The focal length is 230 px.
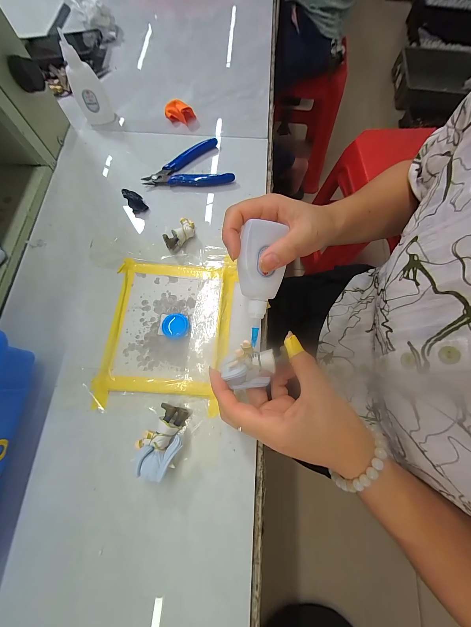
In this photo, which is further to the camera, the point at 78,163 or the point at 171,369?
the point at 78,163

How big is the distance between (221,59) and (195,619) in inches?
29.66

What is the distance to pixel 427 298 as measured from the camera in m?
0.189

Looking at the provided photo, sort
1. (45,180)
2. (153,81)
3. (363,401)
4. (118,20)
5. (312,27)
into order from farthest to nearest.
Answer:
(312,27), (118,20), (153,81), (45,180), (363,401)

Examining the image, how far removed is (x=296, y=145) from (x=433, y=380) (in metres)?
1.756

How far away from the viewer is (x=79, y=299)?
10.91 inches

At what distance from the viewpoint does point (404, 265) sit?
210 mm

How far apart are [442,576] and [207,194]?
1.480 feet

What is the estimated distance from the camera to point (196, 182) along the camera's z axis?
1.065 feet

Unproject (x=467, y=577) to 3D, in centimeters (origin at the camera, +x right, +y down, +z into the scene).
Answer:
(18.3, 20.8, 18.4)

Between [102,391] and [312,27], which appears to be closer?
[102,391]

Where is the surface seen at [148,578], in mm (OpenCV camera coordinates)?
(-75, 227, 200)

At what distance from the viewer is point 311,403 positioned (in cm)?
17.6

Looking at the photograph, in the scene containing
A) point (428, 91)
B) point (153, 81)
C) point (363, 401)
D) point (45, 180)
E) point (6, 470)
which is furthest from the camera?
point (428, 91)

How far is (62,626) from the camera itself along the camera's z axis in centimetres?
19.0

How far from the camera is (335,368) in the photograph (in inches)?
11.71

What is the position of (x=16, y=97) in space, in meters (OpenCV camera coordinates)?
(-0.267, -0.263, 0.284)

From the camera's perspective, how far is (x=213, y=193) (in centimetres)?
32.6

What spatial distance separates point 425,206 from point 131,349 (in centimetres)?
32.0

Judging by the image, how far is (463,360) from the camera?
0.161m

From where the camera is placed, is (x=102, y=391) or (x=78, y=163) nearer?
(x=102, y=391)

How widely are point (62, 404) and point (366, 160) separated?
86.4 cm

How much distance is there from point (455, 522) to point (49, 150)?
61.6 cm
